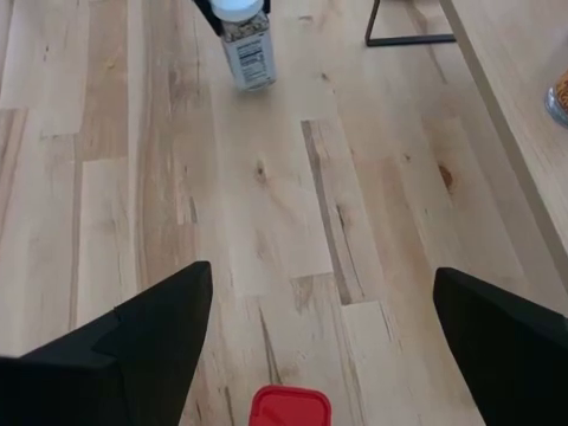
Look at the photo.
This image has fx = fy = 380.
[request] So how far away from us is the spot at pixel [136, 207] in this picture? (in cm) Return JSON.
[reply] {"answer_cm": 36.3}
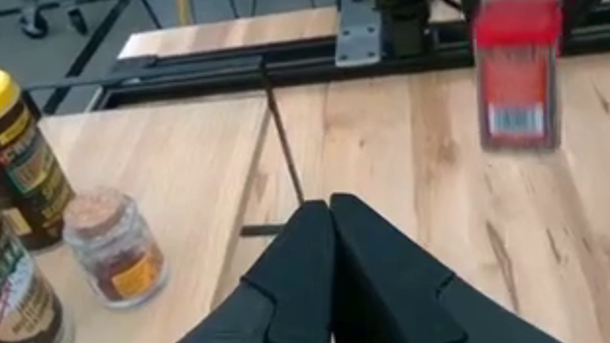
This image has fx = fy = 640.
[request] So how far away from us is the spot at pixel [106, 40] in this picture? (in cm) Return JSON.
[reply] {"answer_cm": 254.3}
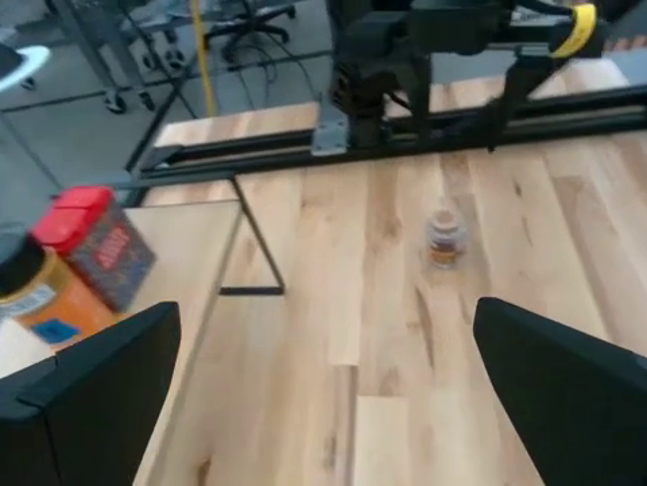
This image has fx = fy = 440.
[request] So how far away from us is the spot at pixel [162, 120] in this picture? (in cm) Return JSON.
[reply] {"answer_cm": 246.8}
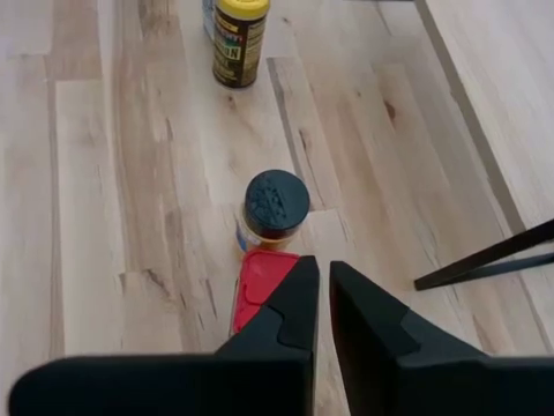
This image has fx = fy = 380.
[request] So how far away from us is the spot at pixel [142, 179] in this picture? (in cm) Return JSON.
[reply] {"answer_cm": 36.2}
